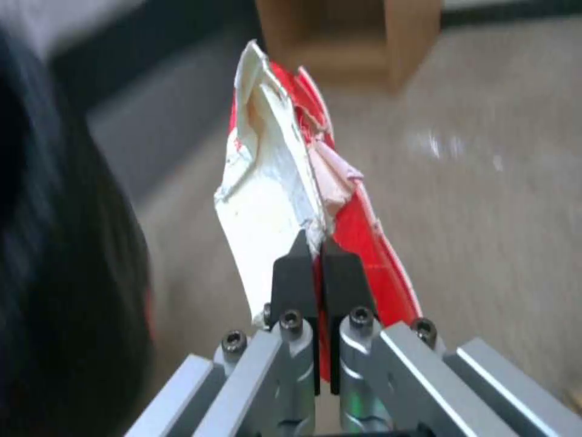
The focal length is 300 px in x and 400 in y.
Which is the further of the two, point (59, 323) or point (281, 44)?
point (281, 44)

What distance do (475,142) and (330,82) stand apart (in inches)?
16.26

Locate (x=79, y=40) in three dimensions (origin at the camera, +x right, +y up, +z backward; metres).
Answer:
(-0.427, 0.265, -0.597)

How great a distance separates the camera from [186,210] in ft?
2.242

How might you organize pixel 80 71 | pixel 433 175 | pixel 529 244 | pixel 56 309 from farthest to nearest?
1. pixel 80 71
2. pixel 433 175
3. pixel 529 244
4. pixel 56 309

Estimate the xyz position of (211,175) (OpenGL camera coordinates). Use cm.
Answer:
(-19.9, 7.5, -75.1)

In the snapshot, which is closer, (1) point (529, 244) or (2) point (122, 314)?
(2) point (122, 314)

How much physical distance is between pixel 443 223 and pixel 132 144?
2.250ft

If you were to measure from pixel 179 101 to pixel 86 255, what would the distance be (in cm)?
68.2

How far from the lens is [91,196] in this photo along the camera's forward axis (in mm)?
204

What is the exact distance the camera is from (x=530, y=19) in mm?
744

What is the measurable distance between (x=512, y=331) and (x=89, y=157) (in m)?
0.424

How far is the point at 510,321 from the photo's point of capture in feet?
1.087

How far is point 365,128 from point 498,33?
42.5 cm

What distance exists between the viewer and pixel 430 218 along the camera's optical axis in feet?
1.501

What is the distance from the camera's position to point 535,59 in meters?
0.636

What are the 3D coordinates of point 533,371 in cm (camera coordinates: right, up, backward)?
(24.5, -11.8, -29.7)

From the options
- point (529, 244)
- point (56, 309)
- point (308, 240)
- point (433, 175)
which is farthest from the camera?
point (433, 175)

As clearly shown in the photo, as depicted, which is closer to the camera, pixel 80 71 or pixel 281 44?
pixel 80 71

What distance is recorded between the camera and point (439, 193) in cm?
48.3

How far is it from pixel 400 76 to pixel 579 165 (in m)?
0.385

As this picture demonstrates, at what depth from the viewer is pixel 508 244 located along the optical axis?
0.390 meters

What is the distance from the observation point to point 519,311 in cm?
33.5
